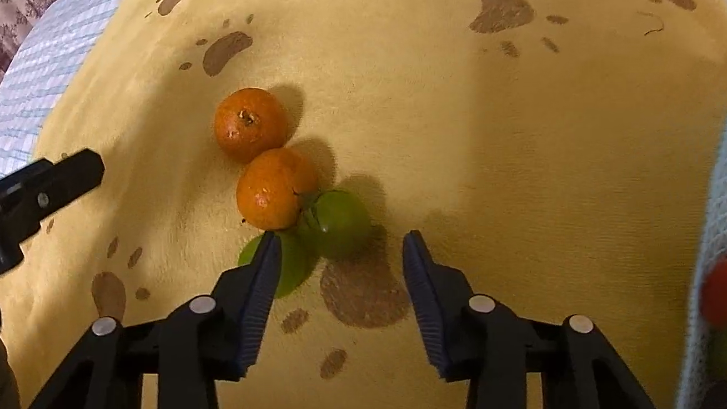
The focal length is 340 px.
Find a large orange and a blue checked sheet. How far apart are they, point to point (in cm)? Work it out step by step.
Large orange: at (276, 183), depth ≈ 13.8 cm
Blue checked sheet: at (63, 37), depth ≈ 41.0 cm
Offset across the image ≈ 48.6 cm
Depth offset = 41.0 - 13.8 = 27.2 cm
Distance = √(offset across the image² + depth offset²) = √(48.6² + 27.2²) = 55.7 cm
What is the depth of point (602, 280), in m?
0.09
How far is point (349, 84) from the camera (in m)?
0.18
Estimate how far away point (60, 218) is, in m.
0.20
